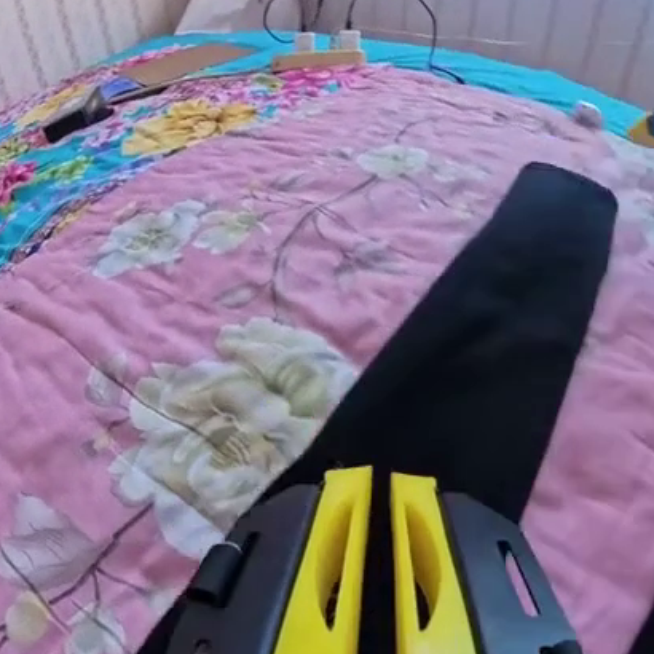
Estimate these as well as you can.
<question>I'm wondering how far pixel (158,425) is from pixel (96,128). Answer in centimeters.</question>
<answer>75.1 centimeters</answer>
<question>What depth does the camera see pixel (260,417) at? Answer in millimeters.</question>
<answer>299 millimeters</answer>
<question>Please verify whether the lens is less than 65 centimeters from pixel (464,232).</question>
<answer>yes</answer>
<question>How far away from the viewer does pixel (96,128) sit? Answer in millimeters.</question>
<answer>797 millimeters</answer>
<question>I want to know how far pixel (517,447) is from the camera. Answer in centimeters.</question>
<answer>25.7 centimeters</answer>
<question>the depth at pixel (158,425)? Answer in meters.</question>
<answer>0.304 meters</answer>
